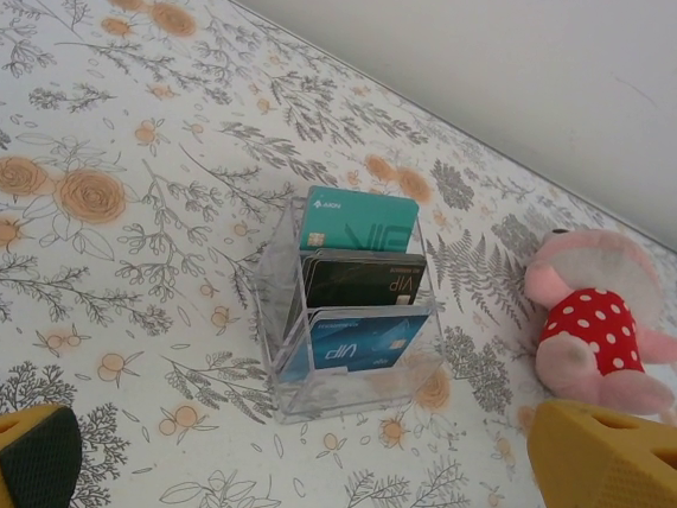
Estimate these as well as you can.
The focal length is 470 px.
1. In the image, to move the card holder near (323,393) to the teal credit card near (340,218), is the direction down or up?
Up
2. Should the robot shift its gripper right or left to make more space between the gripper and the teal credit card?
Left
3. Does steering the gripper right carry it toward the card holder near (323,393)?
Yep
4. i'm wondering: would 200 mm forward take the fingertips past the card holder near (323,393)?
Yep
